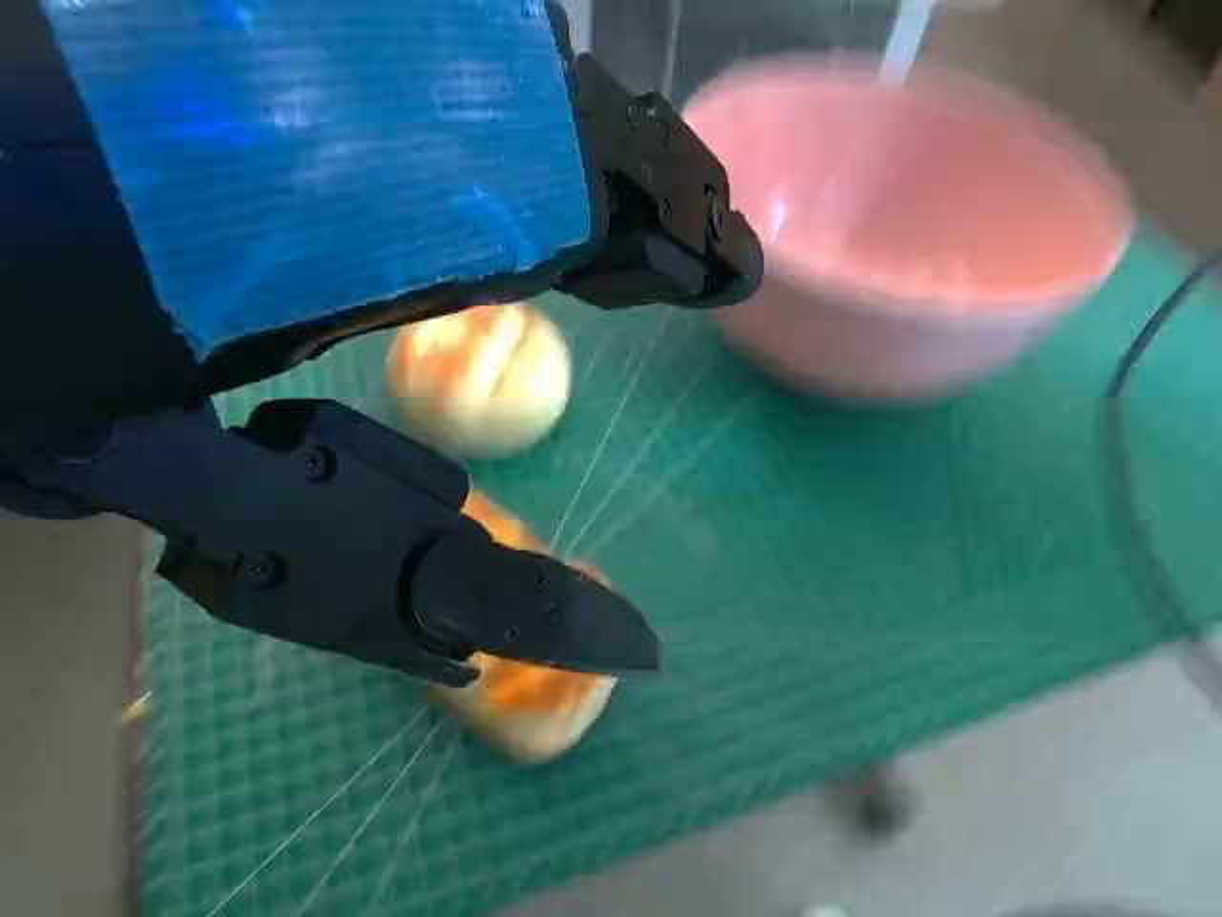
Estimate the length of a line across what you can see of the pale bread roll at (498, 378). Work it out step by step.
Real size ≈ 7.4 cm
Edge pixels: (399, 404), (569, 361)
Size in pixels = √((569 - 399)² + (404 - 361)²) = 175 px
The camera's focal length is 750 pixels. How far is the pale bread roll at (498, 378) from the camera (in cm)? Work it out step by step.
Distance from the camera = focal length × real size / size in pixels = 750 × 7.4 / 175 = 31.7 cm
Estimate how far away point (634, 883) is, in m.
0.232
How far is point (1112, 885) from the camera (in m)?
0.241
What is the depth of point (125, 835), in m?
0.230
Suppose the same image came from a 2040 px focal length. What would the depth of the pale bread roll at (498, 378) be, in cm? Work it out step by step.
Distance from the camera = focal length × real size / size in pixels = 2040 × 7.4 / 175 = 86.3 cm
